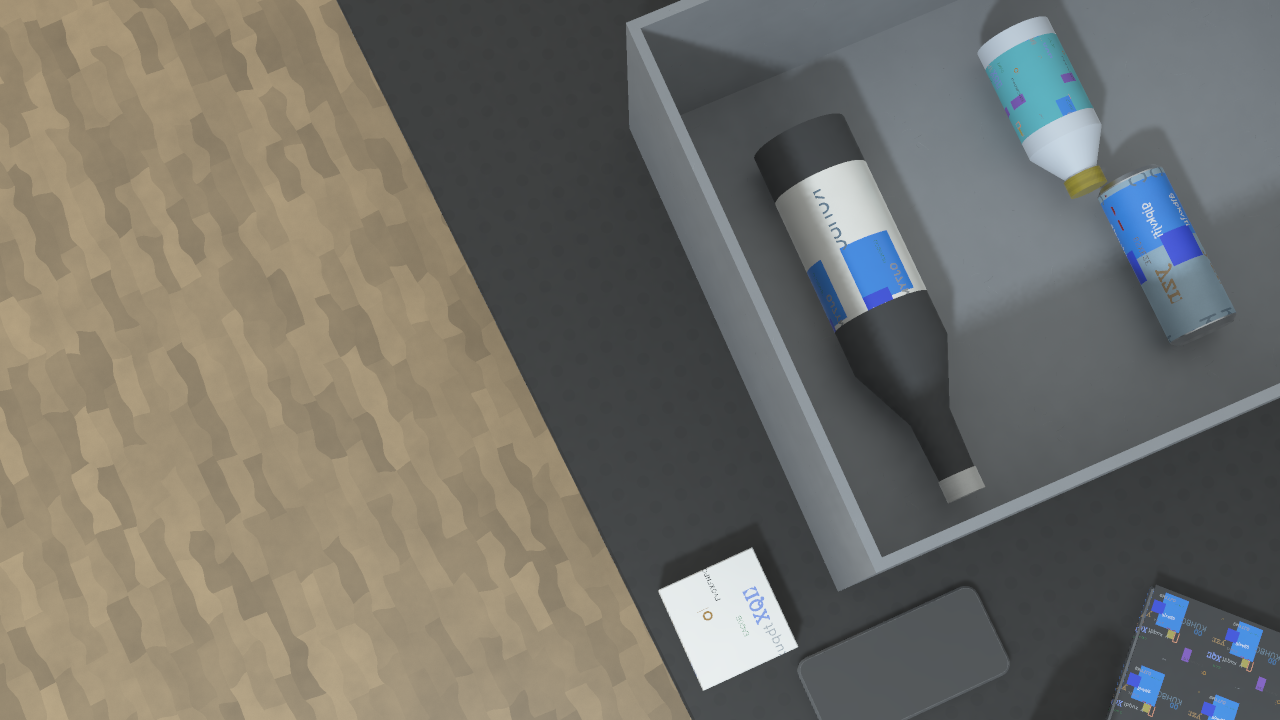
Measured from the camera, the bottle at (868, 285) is 1.3 meters away.
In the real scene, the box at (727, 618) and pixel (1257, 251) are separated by 0.5 meters, point to point.
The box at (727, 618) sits 1.3 meters from the camera.
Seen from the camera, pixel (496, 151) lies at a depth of 1.4 meters.
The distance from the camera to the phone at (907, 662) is 1.3 meters.
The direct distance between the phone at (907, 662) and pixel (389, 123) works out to 1.1 meters.
